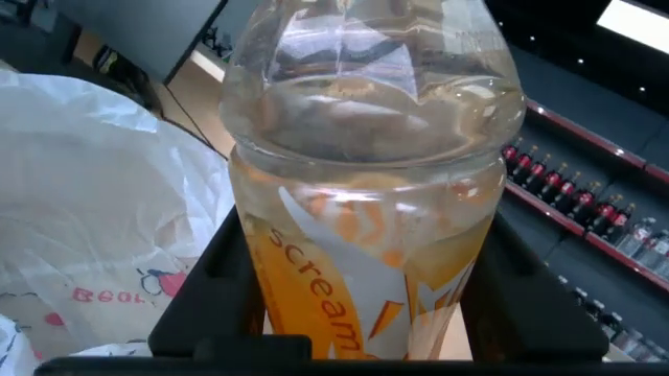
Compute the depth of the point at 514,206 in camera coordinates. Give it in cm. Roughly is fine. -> about 183 cm
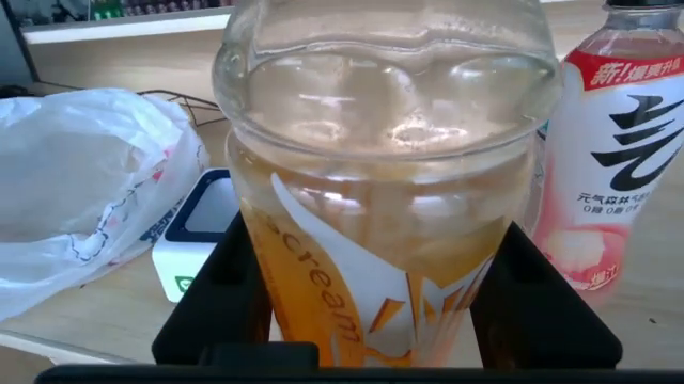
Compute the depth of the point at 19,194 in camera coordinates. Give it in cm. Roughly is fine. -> about 43 cm
